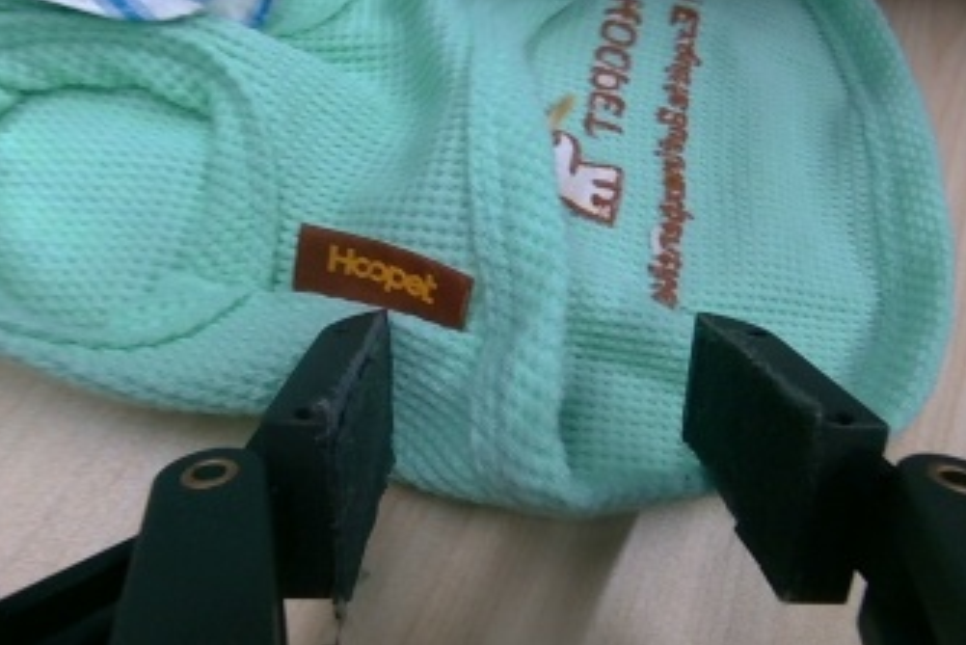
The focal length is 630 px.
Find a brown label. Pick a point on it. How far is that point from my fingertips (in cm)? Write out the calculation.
Where the fingertips would meet: at (543, 357), depth: about 11.2 cm
Brown label: at (386, 276), depth: about 9.7 cm
Ahead = object depth - fingertip depth = 9.7 - 11.2 = -1.5 cm
Right of the fingertips: about -2.6 cm
Down from the fingertips: about -1.3 cm
Distance = sqrt(ahead^2 + right^2 + down^2) = sqrt((-1.5)^2 + (-2.6)^2 + (-1.3)^2) = 3.3 cm
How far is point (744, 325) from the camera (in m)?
0.087
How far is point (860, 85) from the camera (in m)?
0.151
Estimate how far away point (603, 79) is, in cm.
13.3
